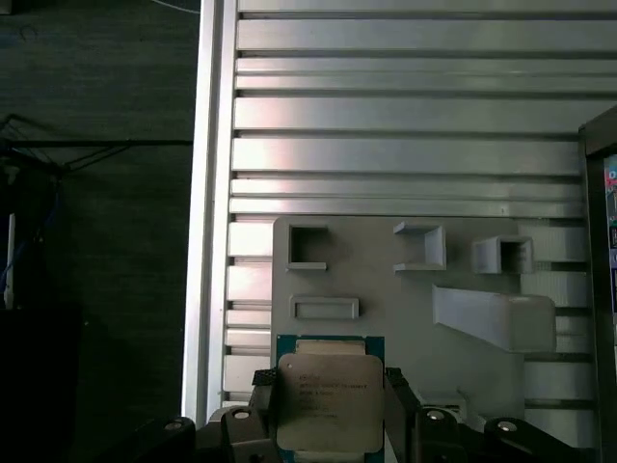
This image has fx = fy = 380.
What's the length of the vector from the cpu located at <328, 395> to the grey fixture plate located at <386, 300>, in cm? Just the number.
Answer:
19.2
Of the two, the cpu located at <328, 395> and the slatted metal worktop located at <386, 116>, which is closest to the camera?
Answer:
cpu
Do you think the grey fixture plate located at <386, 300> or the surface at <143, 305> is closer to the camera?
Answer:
grey fixture plate located at <386, 300>
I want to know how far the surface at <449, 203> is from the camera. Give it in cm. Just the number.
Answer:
34.7
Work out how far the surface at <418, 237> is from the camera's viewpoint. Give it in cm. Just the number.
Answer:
33.8
